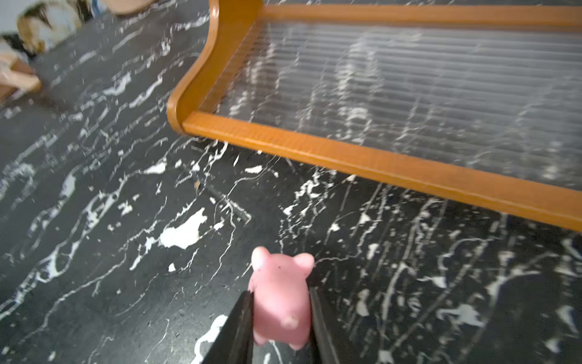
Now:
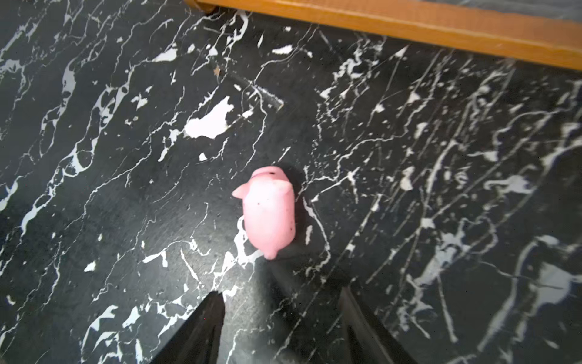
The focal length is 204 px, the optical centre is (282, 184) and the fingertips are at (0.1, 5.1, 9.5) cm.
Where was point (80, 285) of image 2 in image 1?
out of view
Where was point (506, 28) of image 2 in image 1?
[426, 175]
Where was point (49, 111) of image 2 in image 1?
[42, 212]
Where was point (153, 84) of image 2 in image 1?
[140, 193]
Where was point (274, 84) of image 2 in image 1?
[244, 199]
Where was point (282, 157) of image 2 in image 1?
[245, 272]
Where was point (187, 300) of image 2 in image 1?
out of view
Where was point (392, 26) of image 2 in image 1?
[337, 165]
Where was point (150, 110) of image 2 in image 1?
[133, 217]
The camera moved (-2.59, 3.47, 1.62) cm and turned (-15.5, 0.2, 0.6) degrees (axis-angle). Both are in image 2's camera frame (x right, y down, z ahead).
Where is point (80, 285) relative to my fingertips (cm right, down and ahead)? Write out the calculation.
Same point in image 1: out of view, so can't triangulate
Depth by eye ≈ 14.4 cm
Right of the camera ≈ -14.3 cm
Down from the camera ≈ 6.7 cm
Offset = (right, down, depth) - fingertips = (-14.3, 6.7, 14.4) - (0.1, 5.1, 9.5) = (-14.4, 1.6, 4.9) cm
Between the fingers? no
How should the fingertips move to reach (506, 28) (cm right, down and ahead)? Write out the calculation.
Same point in image 1: (426, 175)
Lens distortion: small, but non-square pixels can throw off triangulation
Depth by eye ≈ 10.8 cm
Right of the camera ≈ 11.9 cm
Down from the camera ≈ -7.7 cm
Offset = (right, down, depth) - fingertips = (11.9, -7.7, 10.8) - (0.1, 5.1, 9.5) = (11.8, -12.8, 1.3) cm
Between the fingers? no
